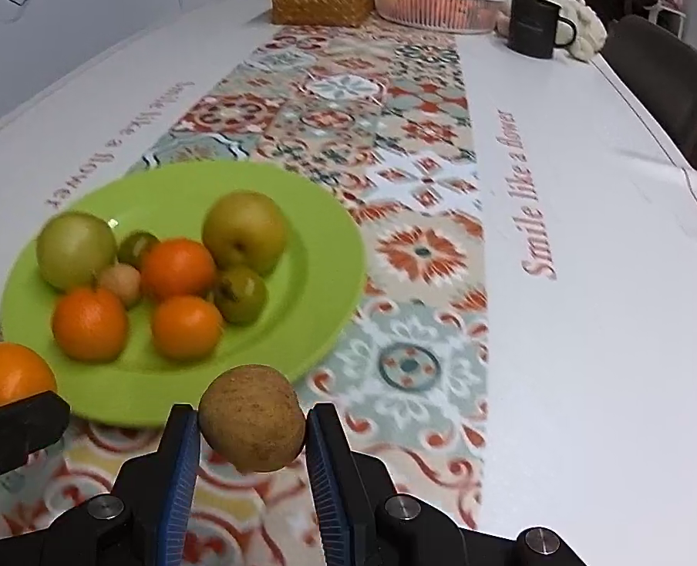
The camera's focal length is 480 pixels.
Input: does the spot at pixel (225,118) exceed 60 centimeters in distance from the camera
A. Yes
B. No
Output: B.
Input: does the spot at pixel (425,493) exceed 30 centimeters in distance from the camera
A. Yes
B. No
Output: B.
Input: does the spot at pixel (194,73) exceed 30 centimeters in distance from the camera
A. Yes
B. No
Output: A.
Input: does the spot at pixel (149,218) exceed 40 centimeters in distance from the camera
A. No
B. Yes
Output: A.
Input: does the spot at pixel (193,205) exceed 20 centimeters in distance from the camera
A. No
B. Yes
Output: B.
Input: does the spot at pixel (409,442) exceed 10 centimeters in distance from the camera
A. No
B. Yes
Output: B.
